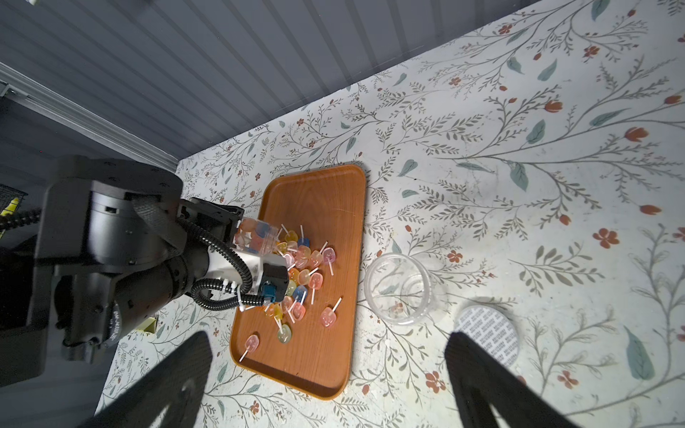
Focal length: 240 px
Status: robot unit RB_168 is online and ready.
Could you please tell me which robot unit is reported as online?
The robot unit reported as online is RB_168.

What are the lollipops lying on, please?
The lollipops are lying on an orange-brown tray.

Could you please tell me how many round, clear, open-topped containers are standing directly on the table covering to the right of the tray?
Just one

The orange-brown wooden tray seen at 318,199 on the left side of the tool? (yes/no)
yes

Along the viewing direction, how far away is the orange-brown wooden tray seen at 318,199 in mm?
~408 mm

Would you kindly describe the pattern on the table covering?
Leafy vines with small reddish flowers

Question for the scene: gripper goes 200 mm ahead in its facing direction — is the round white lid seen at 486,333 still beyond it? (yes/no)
no

